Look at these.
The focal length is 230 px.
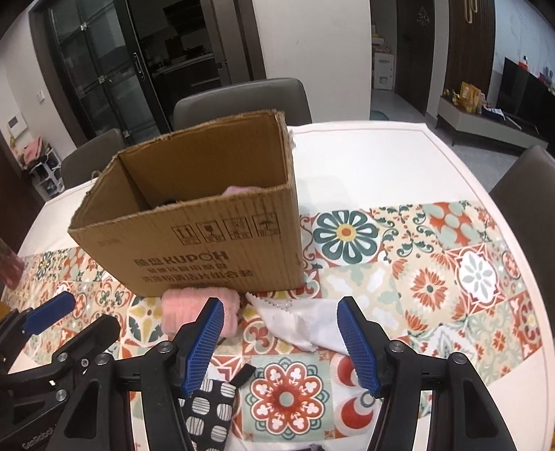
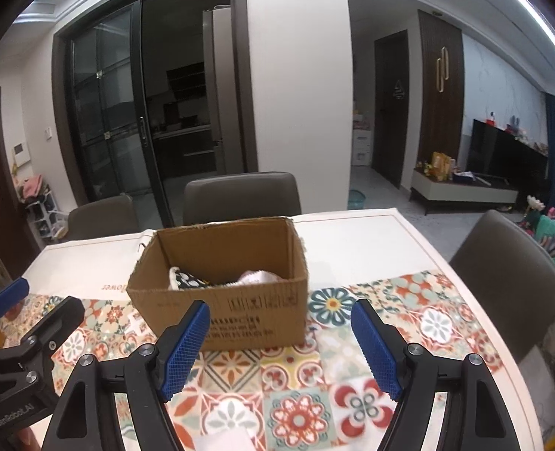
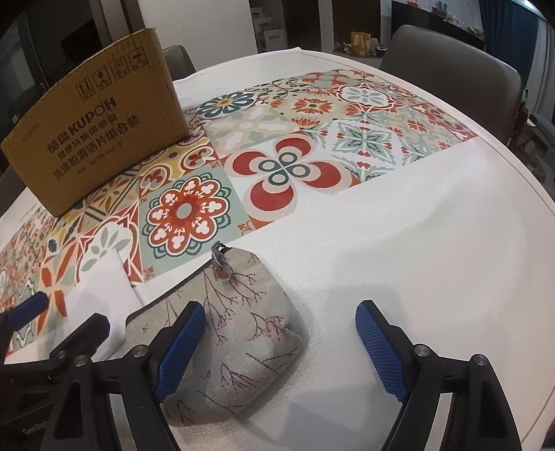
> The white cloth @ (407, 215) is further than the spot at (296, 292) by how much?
Approximately 2.3 cm
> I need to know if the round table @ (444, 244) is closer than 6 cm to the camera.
No
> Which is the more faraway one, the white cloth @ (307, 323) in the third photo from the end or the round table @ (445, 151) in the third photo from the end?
The round table
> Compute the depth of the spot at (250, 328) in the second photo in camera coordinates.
Approximately 28.5 cm
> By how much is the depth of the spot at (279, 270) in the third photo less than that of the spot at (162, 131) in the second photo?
297.0 cm
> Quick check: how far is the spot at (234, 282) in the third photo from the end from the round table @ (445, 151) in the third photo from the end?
Approximately 51.5 cm
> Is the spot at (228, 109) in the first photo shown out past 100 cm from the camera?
No
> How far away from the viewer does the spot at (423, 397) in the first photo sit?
Approximately 15.1 cm
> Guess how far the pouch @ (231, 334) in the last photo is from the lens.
Approximately 10.0 cm
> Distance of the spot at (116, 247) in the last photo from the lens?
Approximately 16.9 cm
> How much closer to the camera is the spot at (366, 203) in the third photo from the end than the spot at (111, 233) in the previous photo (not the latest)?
34.2 cm
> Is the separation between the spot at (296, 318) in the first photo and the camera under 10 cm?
No
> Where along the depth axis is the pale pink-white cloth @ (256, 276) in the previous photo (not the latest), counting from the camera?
Approximately 36.9 cm
